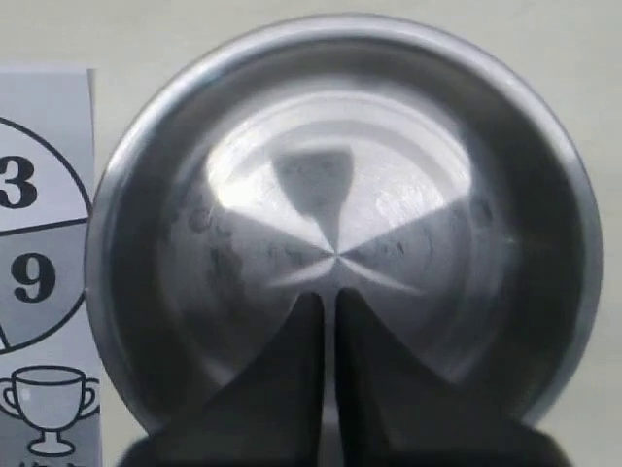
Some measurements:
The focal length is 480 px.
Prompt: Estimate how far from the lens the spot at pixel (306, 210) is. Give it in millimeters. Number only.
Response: 205

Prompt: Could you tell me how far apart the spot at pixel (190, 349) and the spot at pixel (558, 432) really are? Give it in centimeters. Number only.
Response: 16.9

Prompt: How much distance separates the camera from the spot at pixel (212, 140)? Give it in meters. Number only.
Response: 0.192

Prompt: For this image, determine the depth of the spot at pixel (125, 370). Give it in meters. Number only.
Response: 0.172

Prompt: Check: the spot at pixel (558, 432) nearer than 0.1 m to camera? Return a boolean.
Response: false

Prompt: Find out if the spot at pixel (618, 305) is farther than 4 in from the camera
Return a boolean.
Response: true

